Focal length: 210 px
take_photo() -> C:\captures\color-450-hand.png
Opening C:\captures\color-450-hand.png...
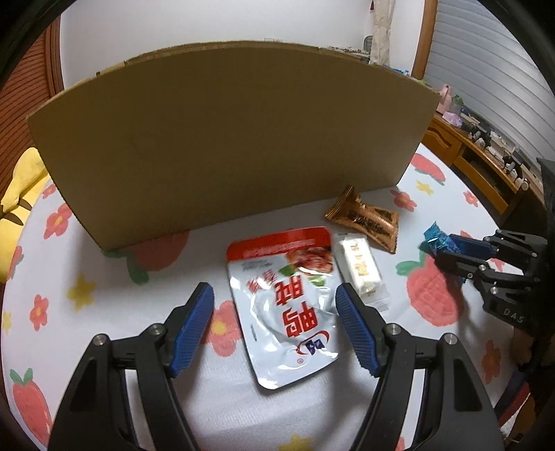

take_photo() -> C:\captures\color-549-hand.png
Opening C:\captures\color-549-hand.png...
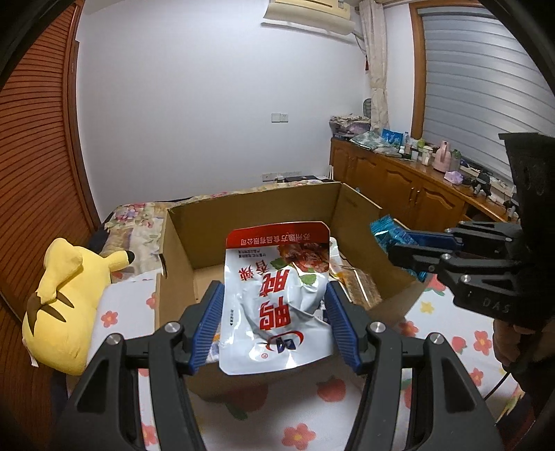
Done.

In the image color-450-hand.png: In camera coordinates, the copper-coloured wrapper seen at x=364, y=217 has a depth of 158 millimetres.
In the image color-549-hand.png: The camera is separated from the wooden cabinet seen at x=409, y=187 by 1226 millimetres.
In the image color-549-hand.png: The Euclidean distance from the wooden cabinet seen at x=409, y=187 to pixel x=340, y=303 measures 1463 millimetres.
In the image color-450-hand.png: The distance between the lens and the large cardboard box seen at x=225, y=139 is 98 millimetres.
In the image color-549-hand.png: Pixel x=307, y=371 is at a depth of 211 millimetres.
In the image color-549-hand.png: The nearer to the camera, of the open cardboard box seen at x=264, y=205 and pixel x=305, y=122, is the open cardboard box seen at x=264, y=205.
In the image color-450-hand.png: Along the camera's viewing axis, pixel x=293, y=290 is 121 millimetres out.
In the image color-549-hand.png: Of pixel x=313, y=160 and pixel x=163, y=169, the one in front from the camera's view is pixel x=163, y=169.
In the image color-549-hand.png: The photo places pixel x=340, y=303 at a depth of 93 millimetres.
